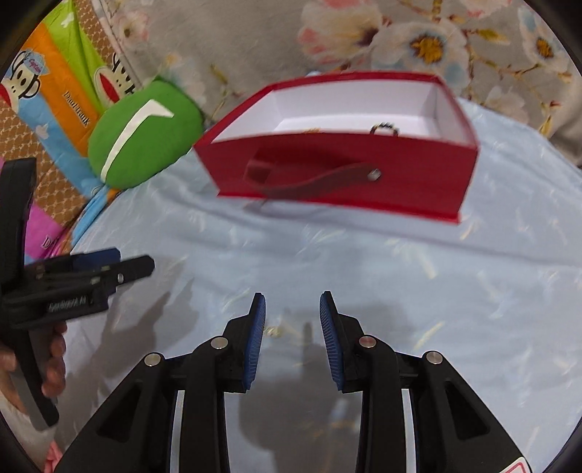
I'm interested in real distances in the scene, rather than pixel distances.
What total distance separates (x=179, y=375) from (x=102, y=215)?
619 mm

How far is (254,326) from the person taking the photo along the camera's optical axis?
9.2 centimetres

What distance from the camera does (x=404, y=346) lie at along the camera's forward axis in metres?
0.135

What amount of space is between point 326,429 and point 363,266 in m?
0.134

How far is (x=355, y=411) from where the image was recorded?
113mm

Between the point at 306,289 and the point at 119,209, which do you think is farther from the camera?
the point at 119,209

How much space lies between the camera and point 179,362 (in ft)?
0.226

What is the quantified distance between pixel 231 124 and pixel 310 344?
0.328 metres

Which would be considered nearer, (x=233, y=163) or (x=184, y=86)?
(x=233, y=163)

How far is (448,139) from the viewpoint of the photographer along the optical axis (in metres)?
0.227

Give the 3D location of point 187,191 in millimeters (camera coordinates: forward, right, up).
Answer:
(362, -186, 93)

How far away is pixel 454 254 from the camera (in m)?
0.169

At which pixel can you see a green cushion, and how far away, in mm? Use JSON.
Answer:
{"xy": [146, 135], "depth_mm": 443}

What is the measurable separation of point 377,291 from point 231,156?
21.5 cm

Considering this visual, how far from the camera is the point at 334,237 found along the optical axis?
0.703 ft

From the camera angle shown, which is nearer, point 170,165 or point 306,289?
point 306,289

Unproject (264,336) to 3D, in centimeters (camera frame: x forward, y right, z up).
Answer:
(16.5, -2.1, -7.2)

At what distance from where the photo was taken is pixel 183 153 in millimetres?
514
